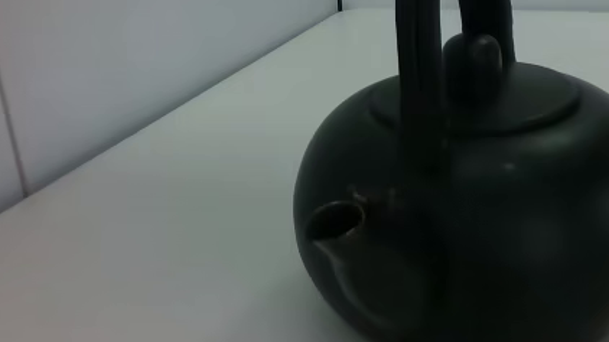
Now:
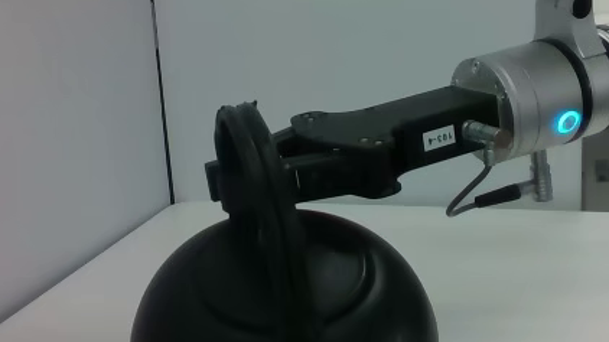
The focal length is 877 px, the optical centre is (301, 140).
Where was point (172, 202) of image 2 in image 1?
[339, 10]
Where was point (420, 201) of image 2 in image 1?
out of view
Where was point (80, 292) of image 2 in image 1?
[244, 90]
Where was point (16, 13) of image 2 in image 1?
out of view
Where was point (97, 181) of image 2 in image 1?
out of view
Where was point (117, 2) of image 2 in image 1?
out of view
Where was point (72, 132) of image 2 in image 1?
out of view
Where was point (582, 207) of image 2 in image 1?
out of view
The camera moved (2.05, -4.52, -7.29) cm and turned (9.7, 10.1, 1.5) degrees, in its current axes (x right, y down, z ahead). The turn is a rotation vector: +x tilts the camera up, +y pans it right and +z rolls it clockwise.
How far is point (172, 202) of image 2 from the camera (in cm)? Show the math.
Same point in image 1: (339, 10)
Lens distortion: small
Without the rotation = (339, 10) rotated by (-9.7, -10.1, -1.5) degrees = (182, 160)
Parallax in y = 160 - 202 = -42 px
Pixels from centre = 160 - 140 = 20 px
Depth = (focal length × move down - pixels from centre × move ahead) / parallax = (877 × (-4.52) - 20 × (-7.29)) / (-42) = (-3964.04 - (-145.8)) / (-42) = -3818.24 / (-42) = 90.9 cm
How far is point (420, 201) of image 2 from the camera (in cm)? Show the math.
Same point in image 1: out of view, so can't triangulate
Depth ≈ 83.9 cm
